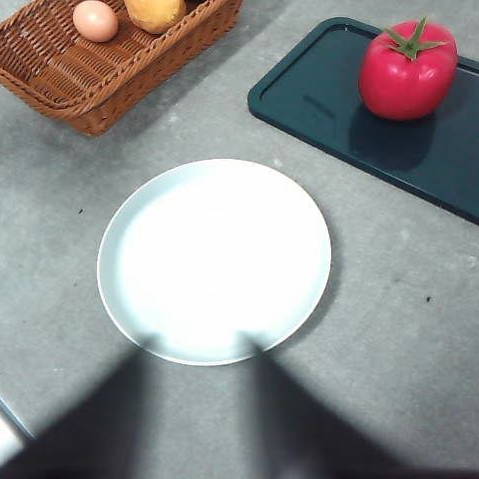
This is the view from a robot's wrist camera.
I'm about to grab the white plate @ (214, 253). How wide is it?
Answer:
18.5 cm
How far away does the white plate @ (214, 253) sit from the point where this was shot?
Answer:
37.2 cm
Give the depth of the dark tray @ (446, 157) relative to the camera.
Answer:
37.9 cm
